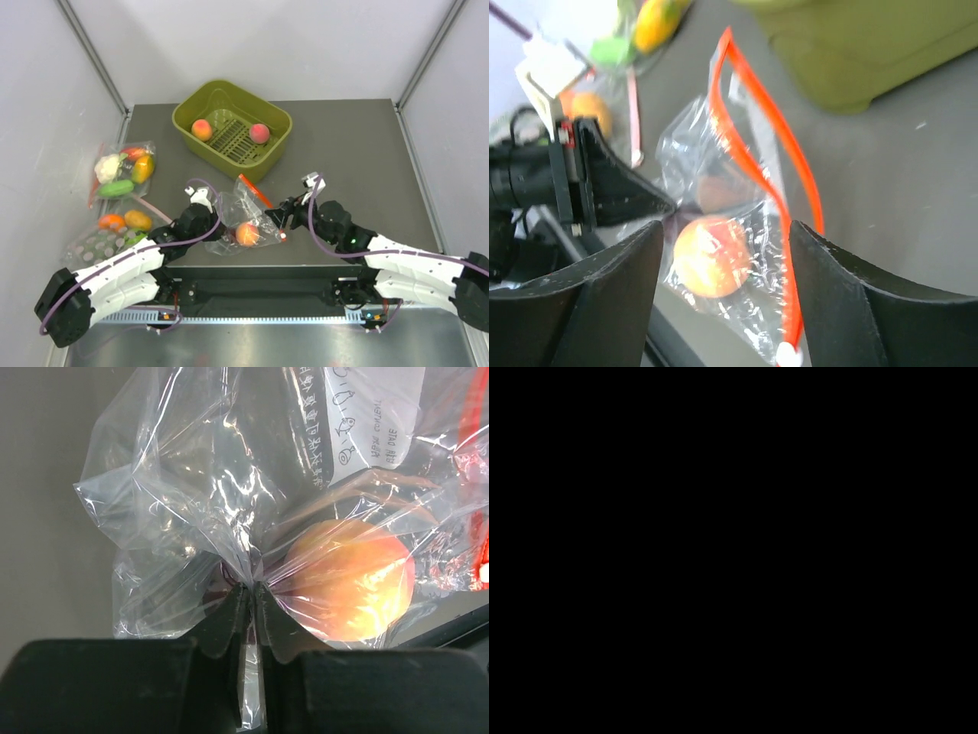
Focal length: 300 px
Query: What depth does the camera see point 922,156 at? Use centimeters.
Result: 26.4
Query: How much more remote from the camera is point 765,233 than the peach near 710,256? Use centimeters.
Result: 4.0
Query: Can you tell how much farther the camera is from point 805,115 than from point 629,247? Use centimeters.
Result: 23.8
Query: Depth-wise, point 760,153 or point 772,235: which comes first?
Result: point 772,235
Query: What's the distance to point 703,193 from the camera position? Use centimeters.
Result: 35.8
Query: How far is it from the peach near 710,256 over to point 772,235? Use centimeters.
Result: 6.9
